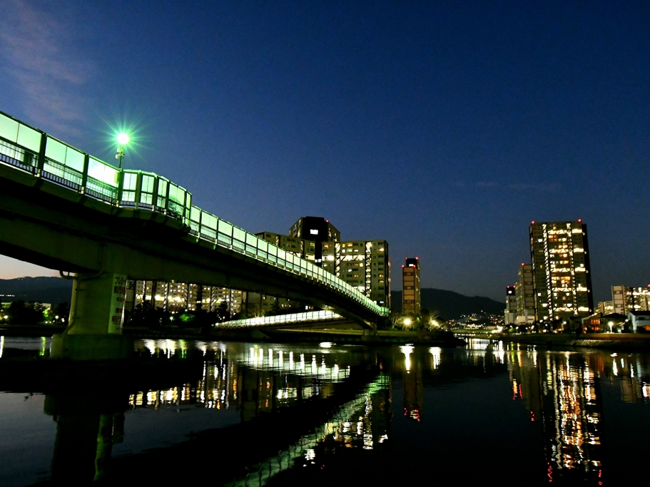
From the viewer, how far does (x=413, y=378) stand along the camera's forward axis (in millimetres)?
29305

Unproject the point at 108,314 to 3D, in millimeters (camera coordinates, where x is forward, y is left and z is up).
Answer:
(25635, 11911, -3929)

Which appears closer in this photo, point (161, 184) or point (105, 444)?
point (105, 444)

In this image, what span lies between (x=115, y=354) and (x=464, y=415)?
18.6 m

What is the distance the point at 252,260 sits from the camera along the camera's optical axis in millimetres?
40004

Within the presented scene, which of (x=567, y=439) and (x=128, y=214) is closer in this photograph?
(x=567, y=439)

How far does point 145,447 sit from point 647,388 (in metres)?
26.6

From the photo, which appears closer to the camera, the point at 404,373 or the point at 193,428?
the point at 193,428

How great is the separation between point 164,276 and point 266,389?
512 inches

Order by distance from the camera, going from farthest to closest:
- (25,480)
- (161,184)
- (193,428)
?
(161,184)
(193,428)
(25,480)

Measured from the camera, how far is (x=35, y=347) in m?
54.1

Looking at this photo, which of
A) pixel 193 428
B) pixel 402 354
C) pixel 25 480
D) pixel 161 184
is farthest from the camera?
pixel 402 354

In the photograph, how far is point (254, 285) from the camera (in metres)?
44.4

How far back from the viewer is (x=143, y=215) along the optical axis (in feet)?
84.3

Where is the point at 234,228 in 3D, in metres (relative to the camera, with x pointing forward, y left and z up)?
(37.81, 7.37, 1.21)

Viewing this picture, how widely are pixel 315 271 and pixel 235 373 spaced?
27.4 m

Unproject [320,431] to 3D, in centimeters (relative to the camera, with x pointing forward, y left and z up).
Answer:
(1378, 13, -554)

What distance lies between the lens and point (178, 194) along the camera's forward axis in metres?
29.6

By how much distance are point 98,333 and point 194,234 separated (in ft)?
30.8

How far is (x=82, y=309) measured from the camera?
994 inches

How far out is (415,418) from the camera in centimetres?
1603

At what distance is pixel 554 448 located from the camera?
40.4 ft

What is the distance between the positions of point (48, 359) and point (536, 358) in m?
50.8
